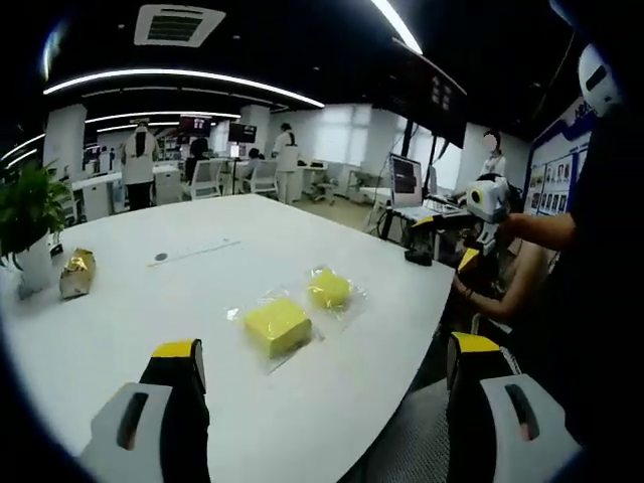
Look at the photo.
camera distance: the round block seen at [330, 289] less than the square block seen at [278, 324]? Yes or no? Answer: No
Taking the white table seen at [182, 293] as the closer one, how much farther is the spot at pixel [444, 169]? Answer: It's 354.0 cm deeper.
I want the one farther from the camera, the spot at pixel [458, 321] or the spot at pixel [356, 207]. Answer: The spot at pixel [356, 207] is the more distant one.
